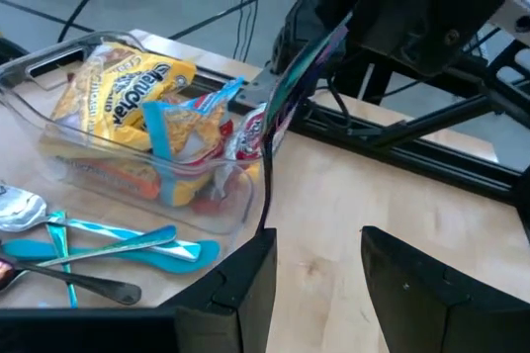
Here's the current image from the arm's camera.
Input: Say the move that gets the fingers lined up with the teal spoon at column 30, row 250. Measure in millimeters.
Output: left: 227mm, then down: 91mm
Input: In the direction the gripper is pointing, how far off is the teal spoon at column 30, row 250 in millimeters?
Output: 135mm
